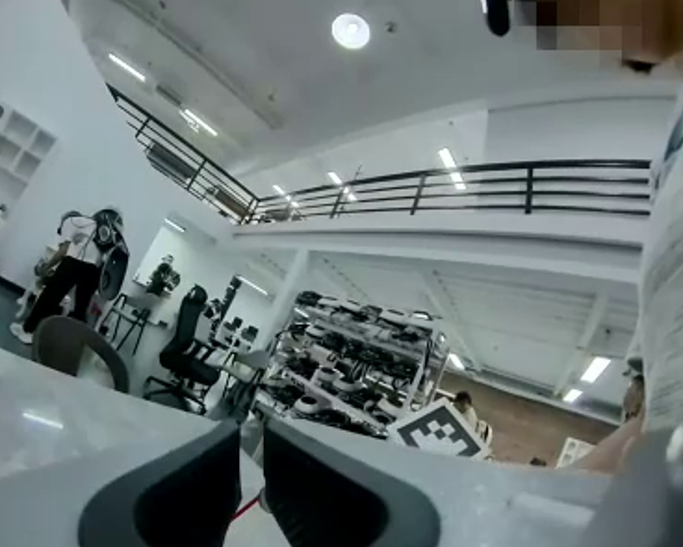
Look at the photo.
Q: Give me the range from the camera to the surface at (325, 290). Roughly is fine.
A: 5.4 m
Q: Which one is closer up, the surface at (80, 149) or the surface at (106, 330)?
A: The surface at (80, 149)
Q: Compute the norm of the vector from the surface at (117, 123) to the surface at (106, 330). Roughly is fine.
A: 2.8 m
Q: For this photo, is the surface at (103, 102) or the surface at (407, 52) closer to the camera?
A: The surface at (103, 102)
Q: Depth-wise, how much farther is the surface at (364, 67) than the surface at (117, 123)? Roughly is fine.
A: 2.0 m
